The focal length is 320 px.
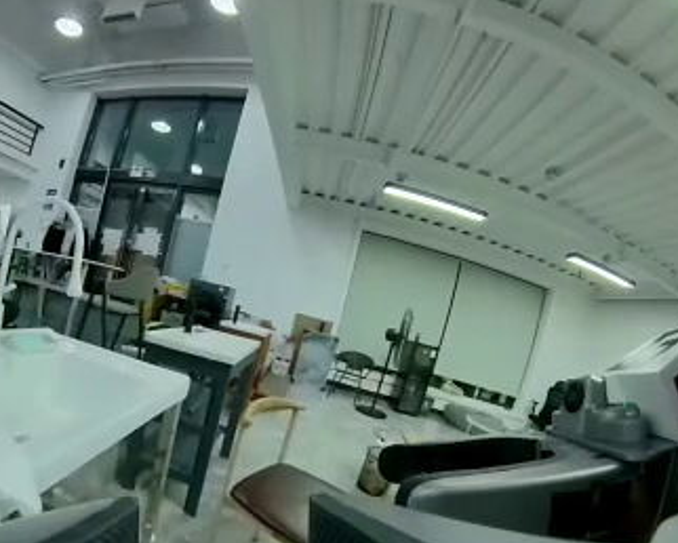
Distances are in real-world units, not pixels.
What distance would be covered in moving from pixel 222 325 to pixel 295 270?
2.551 meters

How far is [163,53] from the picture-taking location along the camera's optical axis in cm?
462.0

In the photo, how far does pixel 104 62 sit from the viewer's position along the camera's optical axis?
448.9 centimetres

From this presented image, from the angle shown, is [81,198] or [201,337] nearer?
[201,337]

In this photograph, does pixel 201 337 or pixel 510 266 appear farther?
pixel 510 266

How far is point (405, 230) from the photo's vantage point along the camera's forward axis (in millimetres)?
5372

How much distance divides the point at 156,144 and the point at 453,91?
5.159 m

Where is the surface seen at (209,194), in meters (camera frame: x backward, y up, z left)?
(-5.365, 1.437, 2.183)

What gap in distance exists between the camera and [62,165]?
4.696m

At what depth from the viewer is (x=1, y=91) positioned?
3.381m

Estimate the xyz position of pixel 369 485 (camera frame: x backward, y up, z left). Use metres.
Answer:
(-1.841, -1.352, -0.280)

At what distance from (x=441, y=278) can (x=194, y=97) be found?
5410 millimetres

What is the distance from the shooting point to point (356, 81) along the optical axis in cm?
254.5

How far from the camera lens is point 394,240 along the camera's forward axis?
5.394 meters

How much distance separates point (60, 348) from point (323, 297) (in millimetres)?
4538

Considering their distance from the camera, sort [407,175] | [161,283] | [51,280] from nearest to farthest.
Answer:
[51,280], [407,175], [161,283]

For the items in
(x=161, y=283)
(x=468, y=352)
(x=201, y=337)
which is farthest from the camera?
(x=468, y=352)

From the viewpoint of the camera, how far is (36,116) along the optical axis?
14.296ft

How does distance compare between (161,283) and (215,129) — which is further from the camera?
(215,129)

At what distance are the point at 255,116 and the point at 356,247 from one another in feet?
9.064

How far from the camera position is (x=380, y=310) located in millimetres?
5209

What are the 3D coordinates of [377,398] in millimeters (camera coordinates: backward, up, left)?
(-4596, -1832, -642)

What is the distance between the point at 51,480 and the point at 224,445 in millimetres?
1719
